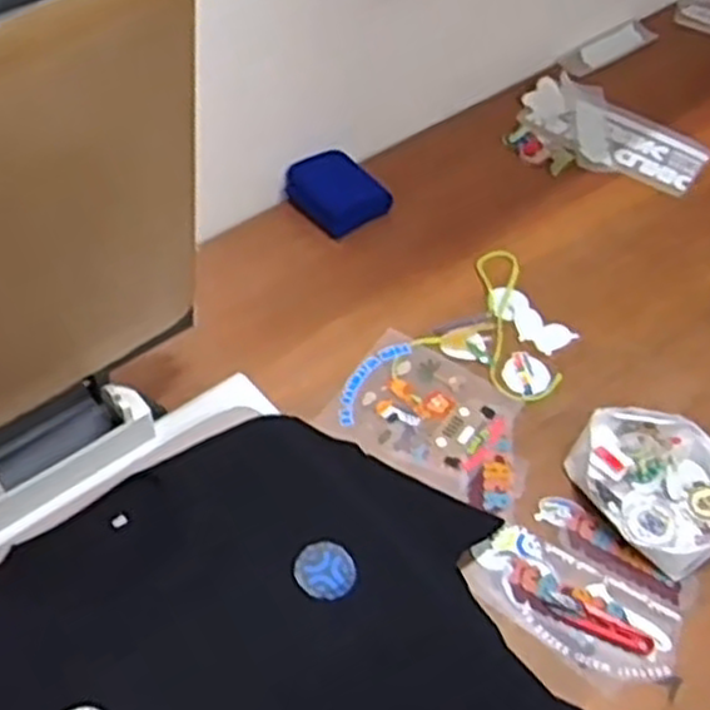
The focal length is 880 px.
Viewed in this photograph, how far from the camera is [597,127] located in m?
1.381

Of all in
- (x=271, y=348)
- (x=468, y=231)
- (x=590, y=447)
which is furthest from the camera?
(x=468, y=231)

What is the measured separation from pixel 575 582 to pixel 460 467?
0.591 feet

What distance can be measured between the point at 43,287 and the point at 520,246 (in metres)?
0.699

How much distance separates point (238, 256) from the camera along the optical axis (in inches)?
46.81

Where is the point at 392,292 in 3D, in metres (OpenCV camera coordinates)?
(0.049, -0.077, 1.147)

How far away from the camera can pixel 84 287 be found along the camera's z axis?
0.782 meters

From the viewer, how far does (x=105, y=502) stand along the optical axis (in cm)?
81.6

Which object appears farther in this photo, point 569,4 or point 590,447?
point 569,4

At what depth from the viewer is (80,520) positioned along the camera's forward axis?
0.804 m

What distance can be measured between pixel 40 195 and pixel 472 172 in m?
0.771

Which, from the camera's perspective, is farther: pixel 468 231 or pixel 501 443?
pixel 468 231

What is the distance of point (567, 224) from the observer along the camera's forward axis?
1.261 metres

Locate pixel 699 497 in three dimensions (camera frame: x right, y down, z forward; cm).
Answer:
(38.6, 16.1, 96.7)

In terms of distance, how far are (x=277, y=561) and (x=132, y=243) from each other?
1.020 feet

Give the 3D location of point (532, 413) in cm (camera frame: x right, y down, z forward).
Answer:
(21.3, 7.2, 104.9)

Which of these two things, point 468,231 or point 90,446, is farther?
point 468,231

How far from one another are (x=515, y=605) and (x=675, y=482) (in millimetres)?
239

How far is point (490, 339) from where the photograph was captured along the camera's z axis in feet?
3.626

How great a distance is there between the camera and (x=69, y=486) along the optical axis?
2.741 ft

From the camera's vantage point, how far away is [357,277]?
1165 millimetres

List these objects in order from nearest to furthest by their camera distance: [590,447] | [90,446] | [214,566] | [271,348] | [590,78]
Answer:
[214,566] < [90,446] < [590,447] < [271,348] < [590,78]

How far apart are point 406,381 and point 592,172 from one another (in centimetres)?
49.0
